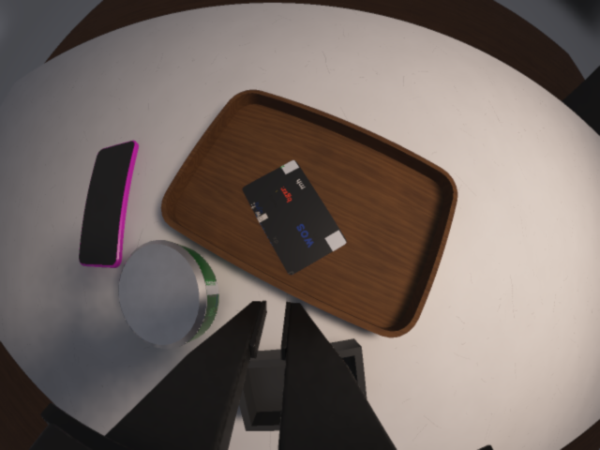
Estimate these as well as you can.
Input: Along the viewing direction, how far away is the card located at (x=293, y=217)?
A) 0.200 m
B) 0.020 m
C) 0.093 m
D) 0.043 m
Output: A)
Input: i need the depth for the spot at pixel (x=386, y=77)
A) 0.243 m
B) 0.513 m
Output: A)
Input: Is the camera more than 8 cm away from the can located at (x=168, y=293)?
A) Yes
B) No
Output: A)
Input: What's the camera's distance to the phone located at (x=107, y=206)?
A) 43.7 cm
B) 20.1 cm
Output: B)
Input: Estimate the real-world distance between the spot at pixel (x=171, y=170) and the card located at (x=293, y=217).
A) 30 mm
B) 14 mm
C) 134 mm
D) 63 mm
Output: C)
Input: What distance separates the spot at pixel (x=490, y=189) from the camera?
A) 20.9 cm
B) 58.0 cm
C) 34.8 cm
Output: A)
